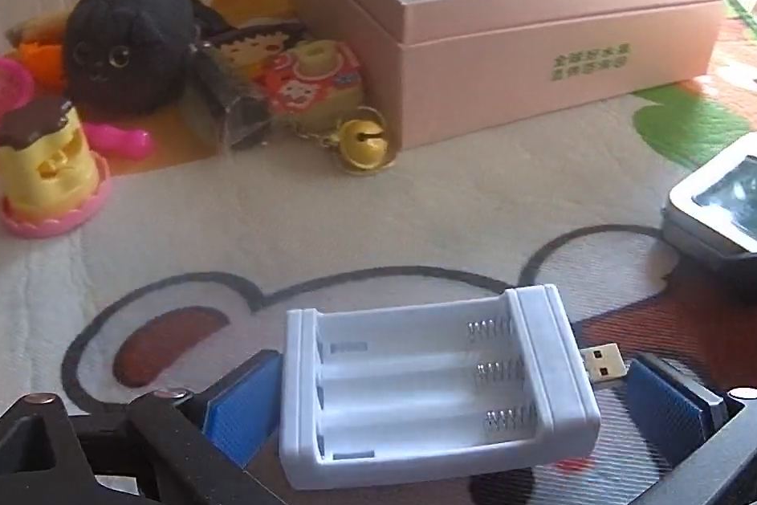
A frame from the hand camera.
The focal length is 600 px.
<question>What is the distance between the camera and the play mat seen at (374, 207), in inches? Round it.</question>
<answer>9</answer>
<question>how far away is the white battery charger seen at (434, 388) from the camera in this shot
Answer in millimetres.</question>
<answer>147</answer>
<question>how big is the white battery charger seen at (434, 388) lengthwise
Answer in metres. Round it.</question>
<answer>0.07</answer>
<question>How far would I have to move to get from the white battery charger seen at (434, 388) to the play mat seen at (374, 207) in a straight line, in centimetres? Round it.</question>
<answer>10</answer>
